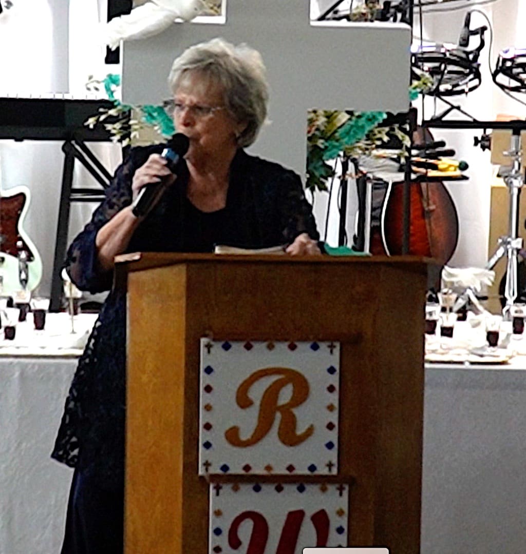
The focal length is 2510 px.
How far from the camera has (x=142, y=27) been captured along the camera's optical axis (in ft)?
14.4

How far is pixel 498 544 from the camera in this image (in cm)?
502

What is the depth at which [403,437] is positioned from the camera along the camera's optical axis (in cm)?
335

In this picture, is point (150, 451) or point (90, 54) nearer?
point (150, 451)

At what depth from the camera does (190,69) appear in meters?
4.04

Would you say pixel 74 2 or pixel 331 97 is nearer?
pixel 331 97

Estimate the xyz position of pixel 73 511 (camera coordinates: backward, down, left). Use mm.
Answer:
(-4051, 378, 306)

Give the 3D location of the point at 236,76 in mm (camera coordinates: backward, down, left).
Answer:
(-4031, -323, 43)

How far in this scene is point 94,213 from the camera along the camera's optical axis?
13.4ft

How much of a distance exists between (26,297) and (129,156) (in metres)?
1.81

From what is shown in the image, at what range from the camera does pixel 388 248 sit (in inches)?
326

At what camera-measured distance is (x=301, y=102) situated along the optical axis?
14.5 feet

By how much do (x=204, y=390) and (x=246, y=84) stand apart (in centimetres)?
98

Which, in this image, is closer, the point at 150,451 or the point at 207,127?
the point at 150,451

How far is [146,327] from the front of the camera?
340cm

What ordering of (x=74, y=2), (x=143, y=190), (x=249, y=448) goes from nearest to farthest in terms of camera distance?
(x=249, y=448) → (x=143, y=190) → (x=74, y=2)

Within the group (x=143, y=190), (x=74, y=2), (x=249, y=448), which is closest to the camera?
(x=249, y=448)

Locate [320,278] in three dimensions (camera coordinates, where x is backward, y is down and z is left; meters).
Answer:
(-3.21, 0.00, -0.07)

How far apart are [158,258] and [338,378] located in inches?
10.9

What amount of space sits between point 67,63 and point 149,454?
8.69 metres

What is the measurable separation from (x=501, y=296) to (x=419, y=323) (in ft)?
24.5

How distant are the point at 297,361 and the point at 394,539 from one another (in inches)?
12.3

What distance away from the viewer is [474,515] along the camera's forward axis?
197 inches
